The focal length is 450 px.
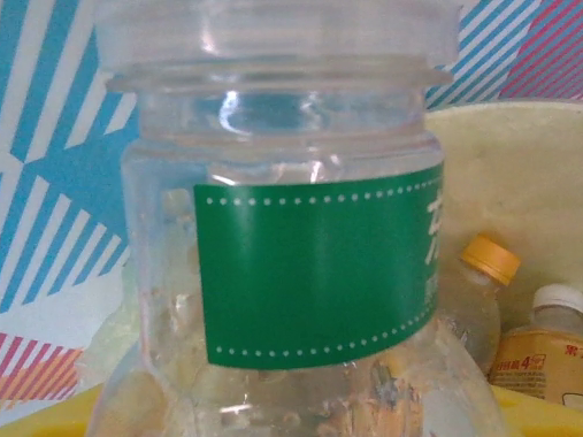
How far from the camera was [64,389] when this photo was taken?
35.5 cm

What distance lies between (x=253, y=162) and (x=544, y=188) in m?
0.179

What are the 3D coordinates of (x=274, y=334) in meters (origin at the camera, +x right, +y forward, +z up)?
(-0.003, 0.069, -0.018)

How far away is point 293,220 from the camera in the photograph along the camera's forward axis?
0.068m

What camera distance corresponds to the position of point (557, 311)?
25.2 cm

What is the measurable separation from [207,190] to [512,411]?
6.0 cm

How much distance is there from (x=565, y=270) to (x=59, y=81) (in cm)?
26.0

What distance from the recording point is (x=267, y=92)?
7.8 centimetres

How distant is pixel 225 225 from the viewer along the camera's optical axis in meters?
0.069

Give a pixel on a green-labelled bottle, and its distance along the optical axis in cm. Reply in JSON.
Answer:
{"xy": [314, 265], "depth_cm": 6.8}

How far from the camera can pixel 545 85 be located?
0.202m

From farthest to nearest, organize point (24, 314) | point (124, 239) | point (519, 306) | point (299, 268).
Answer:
point (519, 306), point (24, 314), point (124, 239), point (299, 268)

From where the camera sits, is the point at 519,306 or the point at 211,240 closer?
the point at 211,240

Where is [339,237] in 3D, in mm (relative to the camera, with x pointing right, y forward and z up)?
(7, 69, -3)

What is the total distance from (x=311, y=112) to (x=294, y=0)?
0.020 metres

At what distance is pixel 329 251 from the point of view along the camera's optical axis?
0.069 meters

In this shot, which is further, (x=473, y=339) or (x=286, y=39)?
(x=473, y=339)

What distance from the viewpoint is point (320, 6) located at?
0.260 ft
